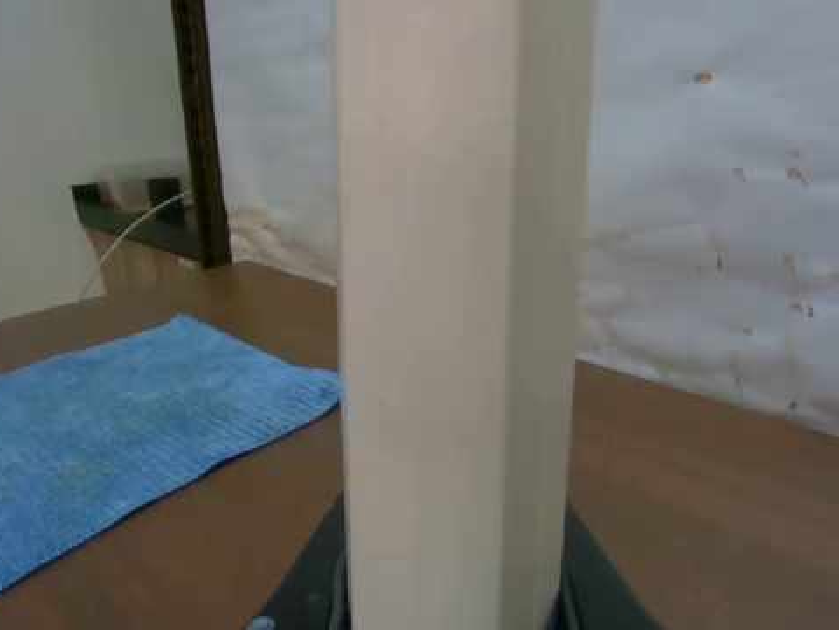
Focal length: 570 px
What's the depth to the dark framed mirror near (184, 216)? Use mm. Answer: 1234 mm
